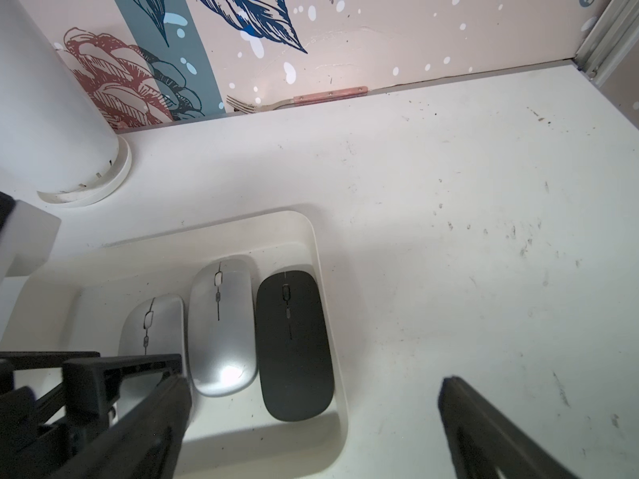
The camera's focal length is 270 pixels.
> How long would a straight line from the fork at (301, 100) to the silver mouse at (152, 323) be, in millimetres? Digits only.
359
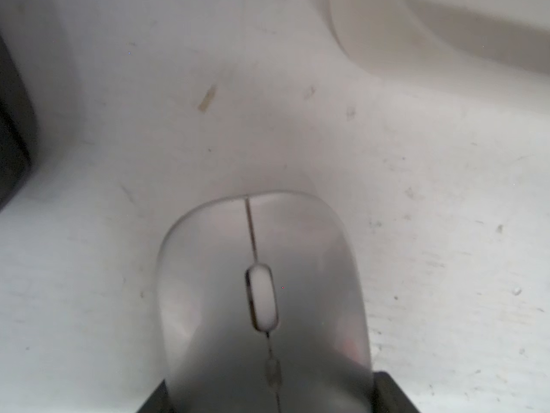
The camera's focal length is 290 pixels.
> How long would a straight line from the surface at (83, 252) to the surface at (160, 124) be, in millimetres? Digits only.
43
